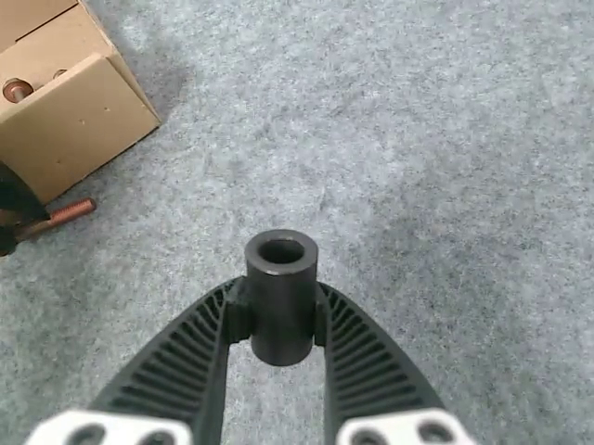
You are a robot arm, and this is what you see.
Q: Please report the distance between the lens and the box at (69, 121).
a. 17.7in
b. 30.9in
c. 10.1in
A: c
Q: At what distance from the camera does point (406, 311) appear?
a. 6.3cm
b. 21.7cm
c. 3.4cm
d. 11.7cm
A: b
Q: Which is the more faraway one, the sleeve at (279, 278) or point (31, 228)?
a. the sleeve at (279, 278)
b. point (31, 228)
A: b
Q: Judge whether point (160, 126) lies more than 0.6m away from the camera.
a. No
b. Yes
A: a
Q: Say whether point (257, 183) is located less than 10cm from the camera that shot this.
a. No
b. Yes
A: a
